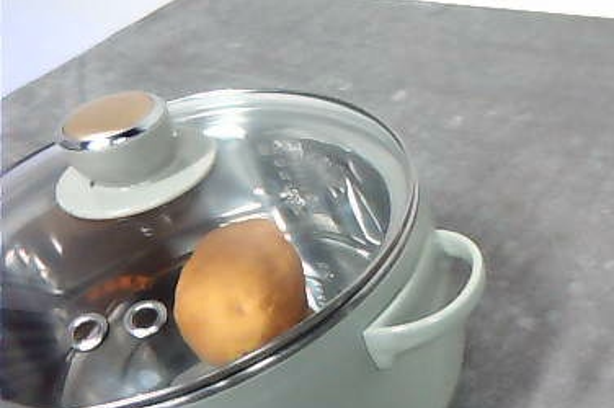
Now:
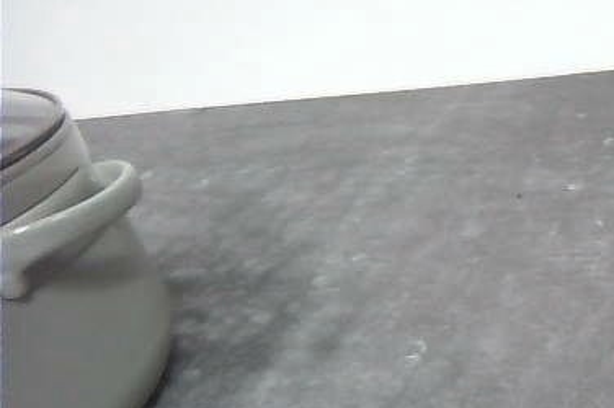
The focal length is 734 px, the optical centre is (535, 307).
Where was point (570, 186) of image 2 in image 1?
out of view
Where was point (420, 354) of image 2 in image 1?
out of view
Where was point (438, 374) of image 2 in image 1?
out of view
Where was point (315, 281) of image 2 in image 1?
[572, 287]
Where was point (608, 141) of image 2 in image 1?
out of view
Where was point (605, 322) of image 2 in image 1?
out of view
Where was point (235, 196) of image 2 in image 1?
[488, 148]
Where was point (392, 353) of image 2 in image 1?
out of view
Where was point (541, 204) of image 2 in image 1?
out of view
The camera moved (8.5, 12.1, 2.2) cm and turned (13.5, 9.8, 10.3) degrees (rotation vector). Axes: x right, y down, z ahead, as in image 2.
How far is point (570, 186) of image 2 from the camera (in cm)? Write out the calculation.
Match in image 1: out of view, so can't triangulate
Estimated depth ~ 52.0 cm
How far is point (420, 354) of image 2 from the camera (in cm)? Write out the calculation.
Match in image 1: out of view, so can't triangulate
Estimated depth ~ 37.5 cm
